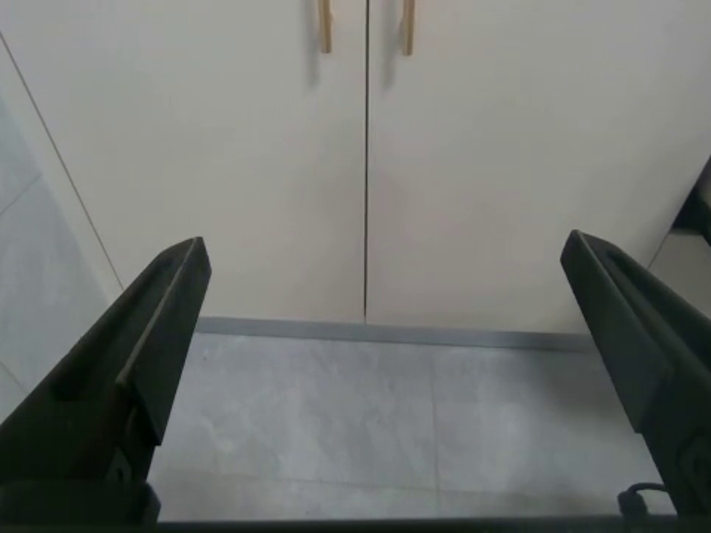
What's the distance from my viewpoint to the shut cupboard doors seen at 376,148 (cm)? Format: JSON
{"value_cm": 58.9}
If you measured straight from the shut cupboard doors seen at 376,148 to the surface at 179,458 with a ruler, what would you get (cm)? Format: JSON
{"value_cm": 56.4}
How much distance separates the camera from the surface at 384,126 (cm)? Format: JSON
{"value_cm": 56.8}
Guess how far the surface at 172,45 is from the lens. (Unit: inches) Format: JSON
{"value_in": 20.4}
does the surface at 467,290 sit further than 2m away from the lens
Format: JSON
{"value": false}
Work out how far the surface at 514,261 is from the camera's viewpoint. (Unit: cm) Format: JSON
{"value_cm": 69.9}
